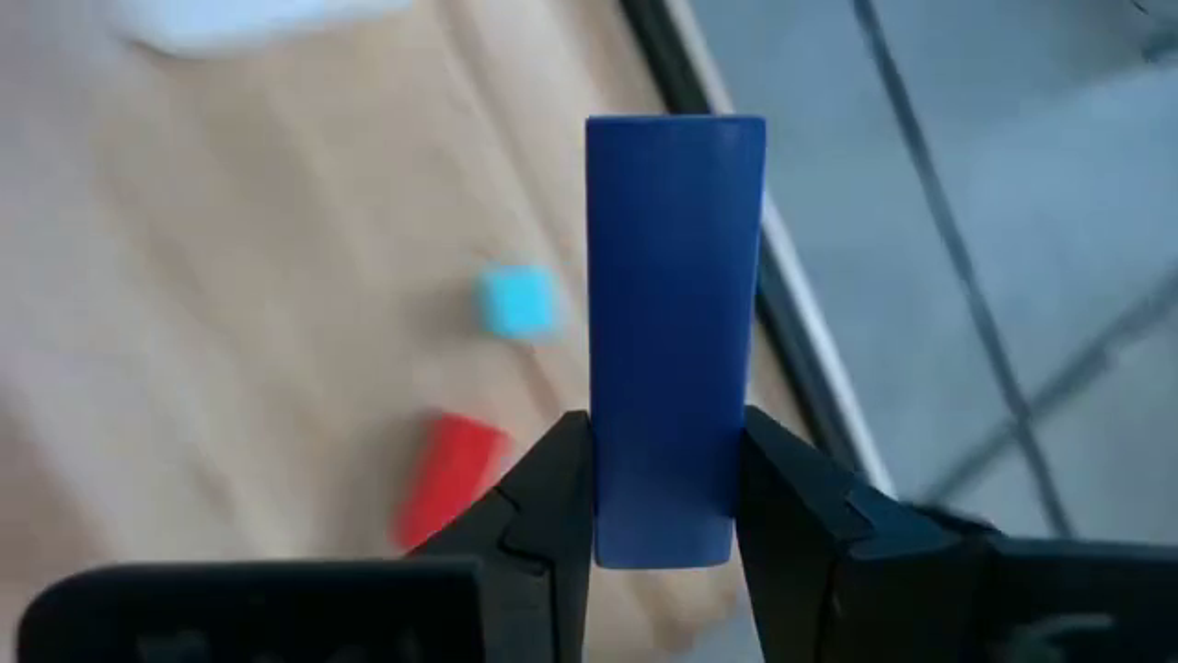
If the red block seen at (468, 444) and the purple-blue block seen at (672, 166) were swept rightward together in the camera's view, which of the red block seen at (468, 444) or the purple-blue block seen at (672, 166) would be at the back, liable to be bumped from behind?
Answer:
The red block
Sweeping the red block seen at (468, 444) away from the purple-blue block seen at (672, 166) means moving it which way in the image, left or right?
Answer:
Left
